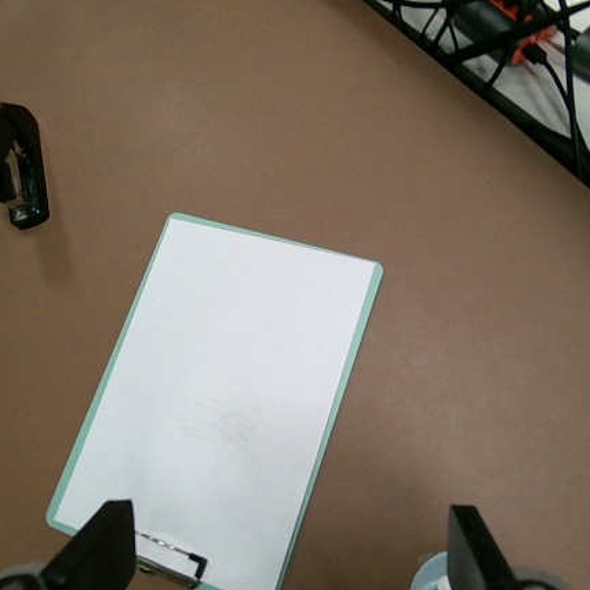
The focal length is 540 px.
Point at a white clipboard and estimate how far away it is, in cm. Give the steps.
Position in the image: (222, 407)
Edge pixels: (158, 565), (268, 236)
Span in pixels = sqrt((268 - 158)^2 + (565 - 236)^2) = 347 px
Physical span: about 29.9 cm
Distance = focal length * physical span / span in pixels = 540 * 29.9 / 347 = 46.5 cm
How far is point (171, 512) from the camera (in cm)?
44.9
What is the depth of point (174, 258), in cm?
51.3
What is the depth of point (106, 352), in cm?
50.3
